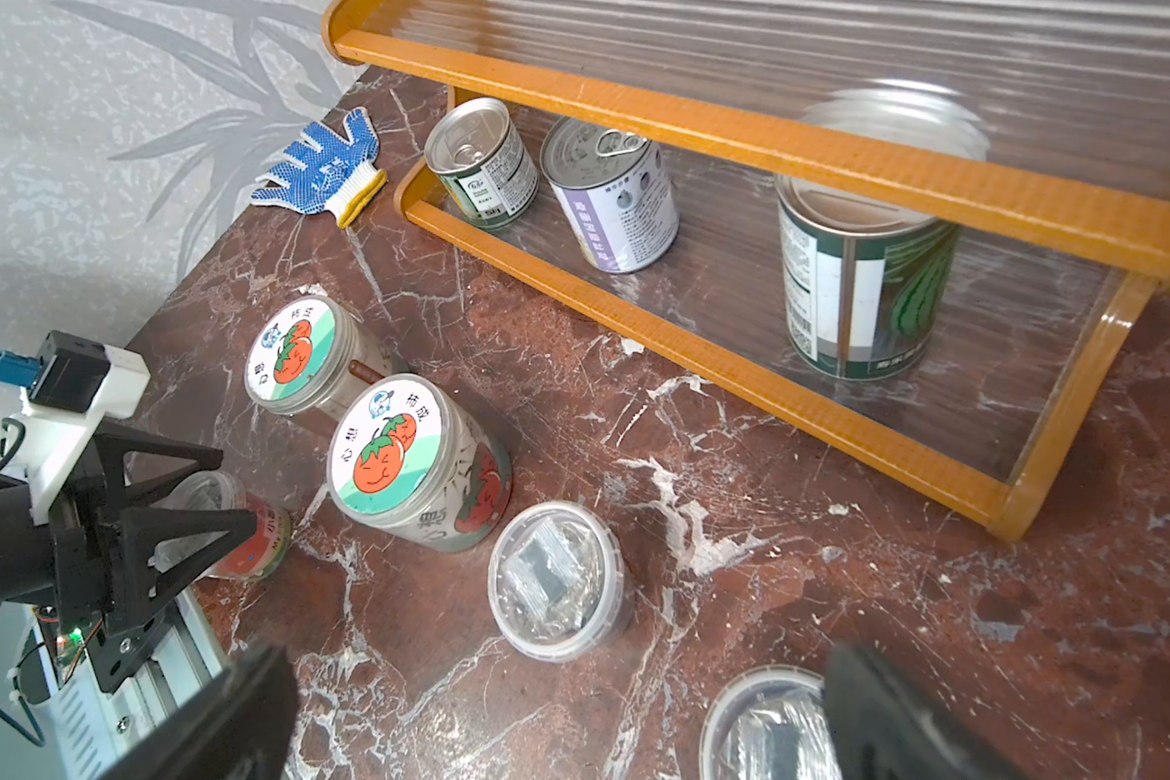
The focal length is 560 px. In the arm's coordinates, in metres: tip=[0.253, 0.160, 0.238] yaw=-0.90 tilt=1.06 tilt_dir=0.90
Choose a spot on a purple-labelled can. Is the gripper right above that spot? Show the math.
Purple-labelled can: at (605, 172)
Going straight down, the gripper lands at: (714, 696)
Gap right in the image ≈ -0.026 m
Gap up in the image ≈ 0.257 m
Image right, in the arm's axes = (cos(yaw), sin(yaw)) = (cos(-0.90), sin(-0.90)) = (0.622, -0.783)
Image up, in the arm's axes = (-sin(yaw), cos(yaw)) = (0.783, 0.622)
Move = gap right × image right + gap up × image up = -0.026 × (0.622, -0.783) + 0.257 × (0.783, 0.622) = (0.185, 0.180) m
Target = tip + move = (0.253, 0.160) + (0.185, 0.180) = (0.438, 0.340) m
Distance to move = √(0.185² + 0.180²) = 0.258 m
Lined up (within 0.02 m)? 0.258 ≥ 0.02, so no
